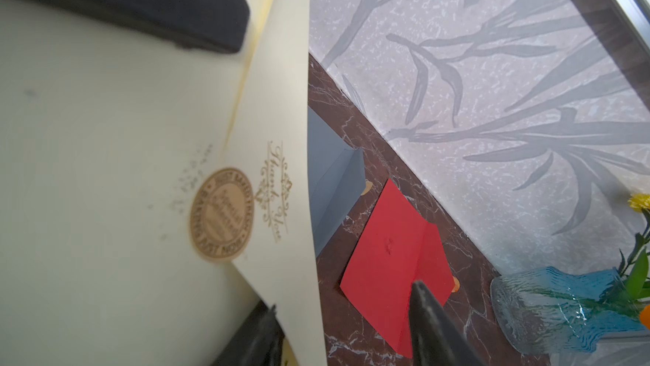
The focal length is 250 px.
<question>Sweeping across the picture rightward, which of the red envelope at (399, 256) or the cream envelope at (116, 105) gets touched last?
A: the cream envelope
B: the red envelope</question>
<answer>B</answer>
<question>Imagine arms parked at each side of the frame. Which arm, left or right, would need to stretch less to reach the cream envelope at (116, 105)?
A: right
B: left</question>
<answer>B</answer>
